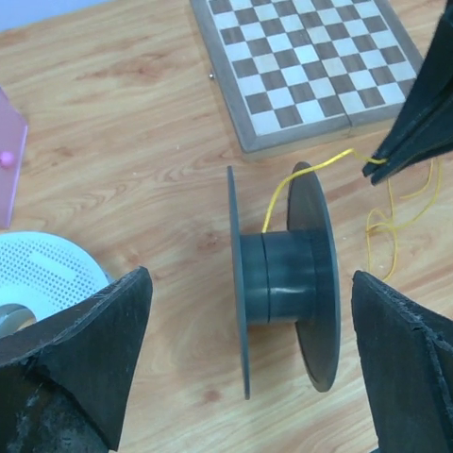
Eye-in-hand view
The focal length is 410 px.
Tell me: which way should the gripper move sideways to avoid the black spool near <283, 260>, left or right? left
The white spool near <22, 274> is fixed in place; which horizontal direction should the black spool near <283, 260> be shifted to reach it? left
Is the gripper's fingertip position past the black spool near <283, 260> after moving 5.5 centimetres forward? no
